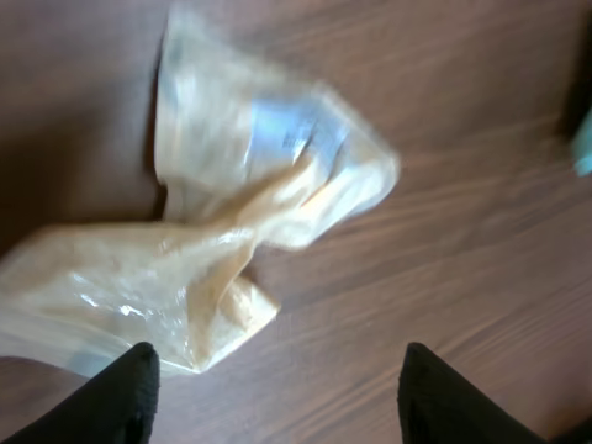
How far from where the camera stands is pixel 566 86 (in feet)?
1.013

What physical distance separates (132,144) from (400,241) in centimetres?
18.6

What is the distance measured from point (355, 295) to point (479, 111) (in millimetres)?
152

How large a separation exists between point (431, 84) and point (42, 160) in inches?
8.91

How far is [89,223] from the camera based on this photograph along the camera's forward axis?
0.648ft

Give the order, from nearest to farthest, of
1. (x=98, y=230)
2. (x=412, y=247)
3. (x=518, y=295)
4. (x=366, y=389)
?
(x=98, y=230) < (x=412, y=247) < (x=366, y=389) < (x=518, y=295)

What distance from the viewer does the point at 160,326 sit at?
8.77 inches

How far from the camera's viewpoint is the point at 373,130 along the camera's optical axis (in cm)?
25.0

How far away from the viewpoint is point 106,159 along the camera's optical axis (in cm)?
19.3

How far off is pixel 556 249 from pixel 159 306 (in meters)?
0.338

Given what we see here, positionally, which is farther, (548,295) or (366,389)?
(548,295)

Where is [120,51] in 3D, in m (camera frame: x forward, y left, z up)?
(0.182, 0.082, 0.080)

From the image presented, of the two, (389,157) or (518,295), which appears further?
(518,295)

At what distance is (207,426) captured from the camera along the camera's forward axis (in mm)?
264

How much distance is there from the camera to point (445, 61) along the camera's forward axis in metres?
0.258

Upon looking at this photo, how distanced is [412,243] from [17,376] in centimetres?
25.7

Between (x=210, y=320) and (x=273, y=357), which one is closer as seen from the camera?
(x=210, y=320)

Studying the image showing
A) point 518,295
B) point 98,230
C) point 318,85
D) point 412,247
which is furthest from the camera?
point 518,295

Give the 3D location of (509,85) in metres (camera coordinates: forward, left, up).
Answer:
(0.286, -0.148, 0.095)

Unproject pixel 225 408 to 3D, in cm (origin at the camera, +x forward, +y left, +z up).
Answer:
(26.6, 4.8, -12.6)

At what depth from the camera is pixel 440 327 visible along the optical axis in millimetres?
330

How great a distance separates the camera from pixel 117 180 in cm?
19.8

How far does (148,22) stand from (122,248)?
111 millimetres
